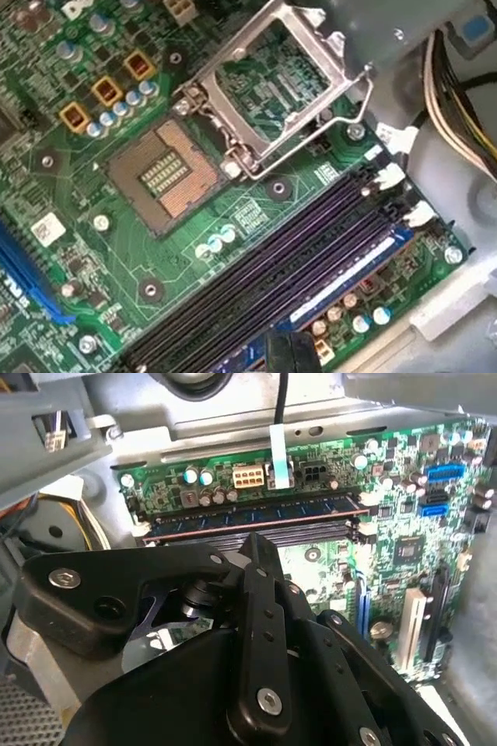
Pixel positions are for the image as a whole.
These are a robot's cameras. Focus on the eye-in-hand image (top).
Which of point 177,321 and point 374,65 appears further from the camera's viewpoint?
point 177,321

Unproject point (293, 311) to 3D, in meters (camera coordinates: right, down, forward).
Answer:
(0.021, 0.056, 0.220)

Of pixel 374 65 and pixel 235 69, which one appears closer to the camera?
pixel 374 65

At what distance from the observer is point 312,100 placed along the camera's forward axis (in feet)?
0.734

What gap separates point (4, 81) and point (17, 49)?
0.016 m

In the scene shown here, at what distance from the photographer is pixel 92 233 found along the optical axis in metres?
0.227

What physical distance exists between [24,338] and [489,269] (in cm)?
22.2

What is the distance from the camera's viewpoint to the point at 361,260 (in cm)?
20.3

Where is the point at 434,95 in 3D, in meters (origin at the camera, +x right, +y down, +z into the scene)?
(0.082, -0.040, 0.216)

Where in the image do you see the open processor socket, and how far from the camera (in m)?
[162, 172], 0.225 m

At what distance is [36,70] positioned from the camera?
225 millimetres

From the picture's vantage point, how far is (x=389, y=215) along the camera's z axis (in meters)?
0.212

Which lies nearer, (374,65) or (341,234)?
(374,65)

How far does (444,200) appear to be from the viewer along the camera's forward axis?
23.4 cm

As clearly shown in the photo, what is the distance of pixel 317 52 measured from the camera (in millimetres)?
200

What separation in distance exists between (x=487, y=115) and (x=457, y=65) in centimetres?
2.8

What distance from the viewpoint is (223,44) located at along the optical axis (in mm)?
224

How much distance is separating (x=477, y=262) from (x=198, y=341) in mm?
138
